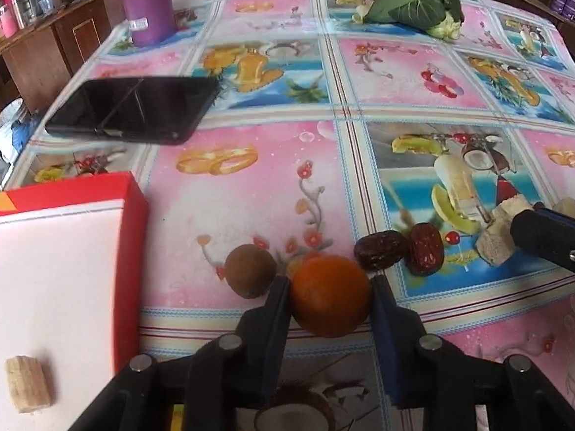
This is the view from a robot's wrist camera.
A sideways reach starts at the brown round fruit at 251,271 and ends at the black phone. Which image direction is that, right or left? left
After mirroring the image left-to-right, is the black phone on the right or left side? right
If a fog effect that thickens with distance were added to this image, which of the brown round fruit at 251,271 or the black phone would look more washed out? the black phone
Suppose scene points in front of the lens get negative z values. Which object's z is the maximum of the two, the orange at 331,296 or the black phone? the orange
